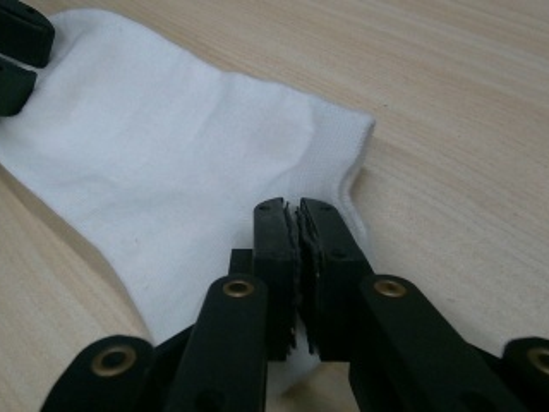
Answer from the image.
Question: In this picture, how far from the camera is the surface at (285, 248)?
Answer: 7.8 cm or so.

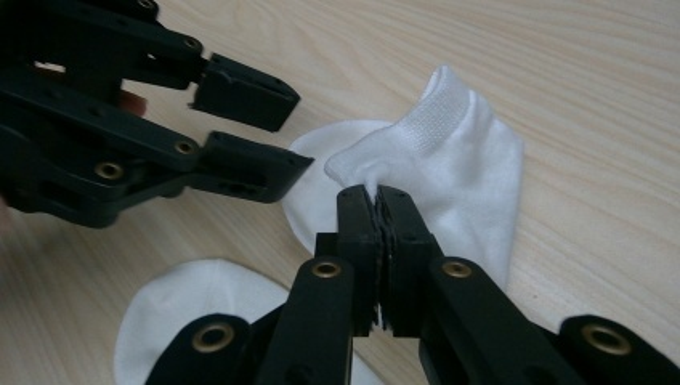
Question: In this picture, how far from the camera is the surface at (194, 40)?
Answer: 13.5 cm or so.

